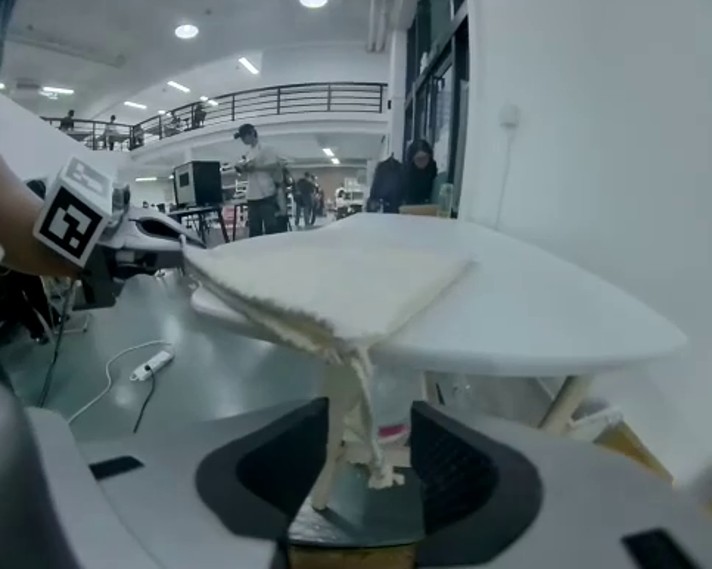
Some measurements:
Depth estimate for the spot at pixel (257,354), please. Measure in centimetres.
I'd estimate 126 centimetres.

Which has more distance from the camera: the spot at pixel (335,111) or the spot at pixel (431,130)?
The spot at pixel (335,111) is farther.

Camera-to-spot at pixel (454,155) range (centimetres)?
Depth: 189 centimetres.

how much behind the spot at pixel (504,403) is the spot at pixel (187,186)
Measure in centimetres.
151 centimetres.

